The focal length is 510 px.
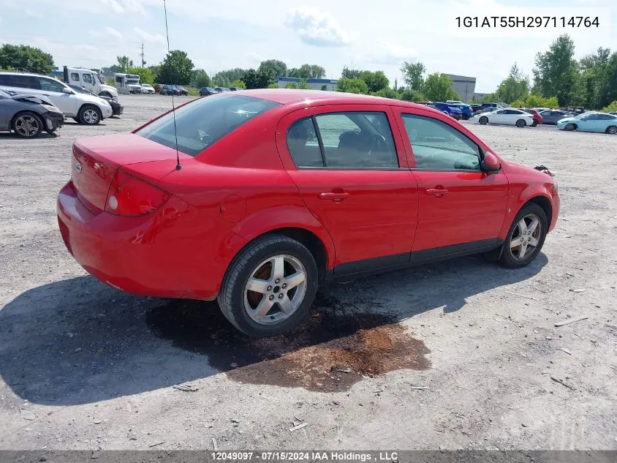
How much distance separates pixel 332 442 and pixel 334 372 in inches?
26.7

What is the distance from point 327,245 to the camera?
12.4 ft

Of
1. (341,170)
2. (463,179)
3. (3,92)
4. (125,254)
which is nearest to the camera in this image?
(125,254)

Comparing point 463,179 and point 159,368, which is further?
point 463,179

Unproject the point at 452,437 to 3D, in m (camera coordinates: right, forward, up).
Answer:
(0.78, 2.77, -1.11)

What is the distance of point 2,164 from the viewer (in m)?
9.43

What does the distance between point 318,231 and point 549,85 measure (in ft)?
280

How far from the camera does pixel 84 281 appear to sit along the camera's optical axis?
4.40m

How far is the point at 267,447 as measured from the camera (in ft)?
8.50

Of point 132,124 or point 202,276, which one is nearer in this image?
point 202,276

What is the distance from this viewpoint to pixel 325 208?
3.68 meters

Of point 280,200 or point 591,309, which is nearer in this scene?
point 280,200

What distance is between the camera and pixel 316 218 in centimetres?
364

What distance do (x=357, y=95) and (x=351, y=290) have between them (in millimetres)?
1719

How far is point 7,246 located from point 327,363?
365cm

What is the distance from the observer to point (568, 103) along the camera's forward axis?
7328 cm

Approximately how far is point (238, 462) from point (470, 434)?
1268 millimetres

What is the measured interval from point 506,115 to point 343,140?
39.9 meters

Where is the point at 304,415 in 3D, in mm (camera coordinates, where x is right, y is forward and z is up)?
(-23, 2854, -1030)

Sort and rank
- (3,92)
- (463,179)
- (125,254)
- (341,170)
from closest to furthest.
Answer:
(125,254) < (341,170) < (463,179) < (3,92)

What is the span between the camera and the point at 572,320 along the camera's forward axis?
4.30 meters

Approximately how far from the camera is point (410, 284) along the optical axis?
490cm

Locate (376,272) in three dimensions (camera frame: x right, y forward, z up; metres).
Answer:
(0.56, 4.21, -0.34)
